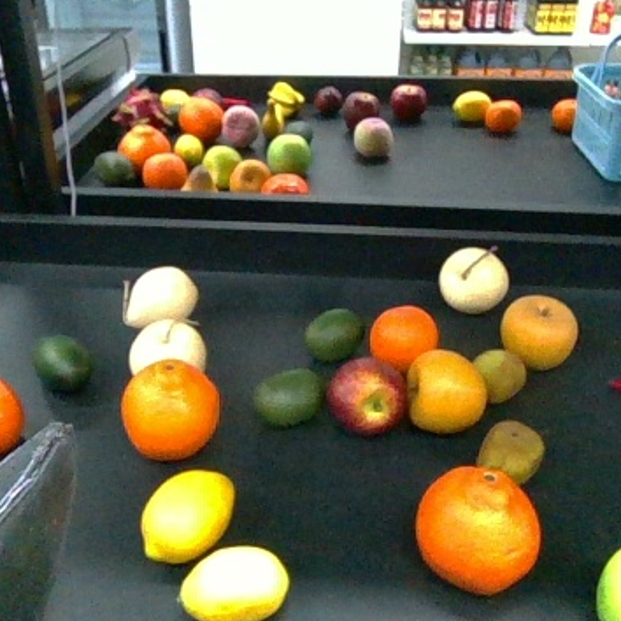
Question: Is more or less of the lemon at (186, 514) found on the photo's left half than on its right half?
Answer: more

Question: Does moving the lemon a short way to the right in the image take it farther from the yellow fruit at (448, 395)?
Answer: no

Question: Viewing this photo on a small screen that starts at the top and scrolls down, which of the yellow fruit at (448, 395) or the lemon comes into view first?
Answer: the yellow fruit

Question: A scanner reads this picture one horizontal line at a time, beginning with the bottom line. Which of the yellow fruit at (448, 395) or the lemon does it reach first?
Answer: the lemon

